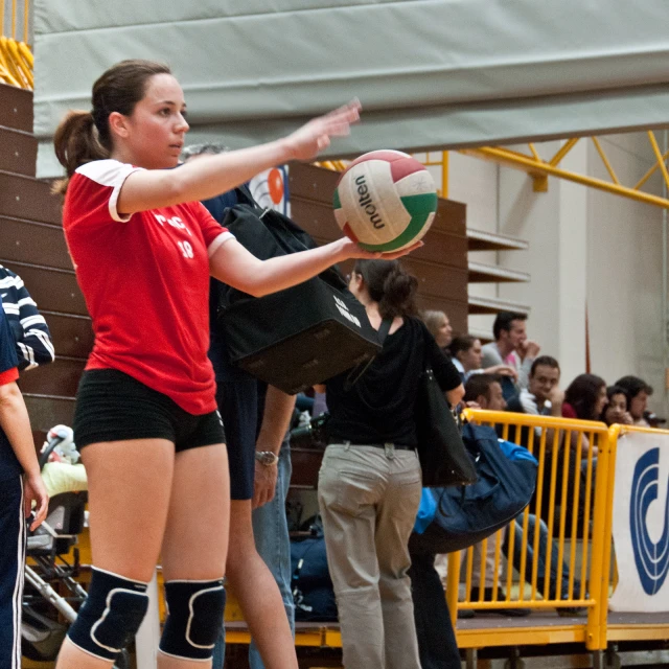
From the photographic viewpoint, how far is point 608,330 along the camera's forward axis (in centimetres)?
3316

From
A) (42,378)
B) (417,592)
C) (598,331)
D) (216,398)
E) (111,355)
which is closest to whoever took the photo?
(111,355)

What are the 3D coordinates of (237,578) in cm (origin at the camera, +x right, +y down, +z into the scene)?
(-29, 74, 727)

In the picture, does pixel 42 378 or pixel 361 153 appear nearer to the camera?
pixel 361 153

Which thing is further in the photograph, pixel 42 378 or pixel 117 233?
pixel 42 378

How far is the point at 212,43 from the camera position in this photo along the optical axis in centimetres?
952

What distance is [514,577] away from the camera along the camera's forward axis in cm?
1573

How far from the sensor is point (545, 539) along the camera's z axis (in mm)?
13594

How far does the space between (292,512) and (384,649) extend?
18.6 feet

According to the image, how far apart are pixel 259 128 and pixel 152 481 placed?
3918 mm

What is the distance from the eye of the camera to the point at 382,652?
387 inches

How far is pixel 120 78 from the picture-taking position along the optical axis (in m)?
6.26

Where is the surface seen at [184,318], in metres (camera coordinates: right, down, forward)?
(-0.38, -0.04, 6.07)

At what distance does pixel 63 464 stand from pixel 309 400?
390 cm

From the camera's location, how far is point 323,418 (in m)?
10.4

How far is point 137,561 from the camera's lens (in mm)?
5824

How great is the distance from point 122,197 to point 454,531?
5419 millimetres

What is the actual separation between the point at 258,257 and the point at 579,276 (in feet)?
79.4

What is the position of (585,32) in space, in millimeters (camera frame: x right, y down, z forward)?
(913, -1096, 8711)

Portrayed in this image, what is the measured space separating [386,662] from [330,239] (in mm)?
9505

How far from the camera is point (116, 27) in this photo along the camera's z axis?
974 centimetres

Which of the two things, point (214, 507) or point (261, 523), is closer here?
point (214, 507)

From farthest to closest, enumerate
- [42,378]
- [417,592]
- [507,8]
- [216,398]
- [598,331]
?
[598,331], [42,378], [417,592], [507,8], [216,398]
